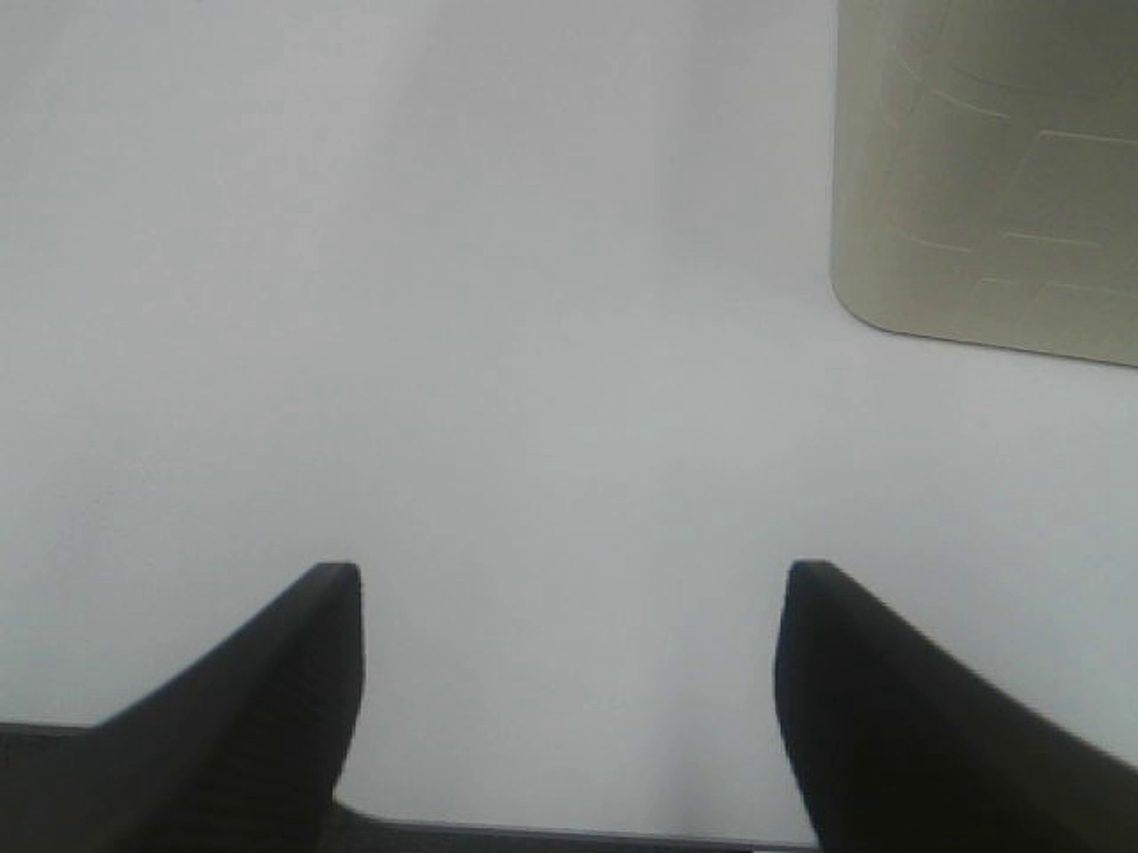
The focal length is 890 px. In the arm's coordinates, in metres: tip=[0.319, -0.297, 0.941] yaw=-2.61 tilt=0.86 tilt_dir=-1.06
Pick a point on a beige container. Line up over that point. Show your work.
Beige container: at (985, 159)
Spot straight below the gripper: (543, 779)
Offset right in the picture ≈ 0.155 m
Offset up in the picture ≈ 0.195 m
Picture right, in the arm's axes = (cos(yaw), sin(yaw)) = (cos(-2.61), sin(-2.61)) = (-0.862, -0.507)
Picture up, in the arm's axes = (-sin(yaw), cos(yaw)) = (0.507, -0.862)
Move = offset right × picture right + offset up × picture up = 0.155 × (-0.862, -0.507) + 0.195 × (0.507, -0.862) = (-0.035, -0.247) m
Goal = tip + move = (0.319, -0.297) + (-0.035, -0.247) = (0.284, -0.544) m
Length of the move = √((-0.035)² + (-0.247)²) = 0.249 m
Lined up before moving (within 0.02 m)? 0.249 ≥ 0.02, so no
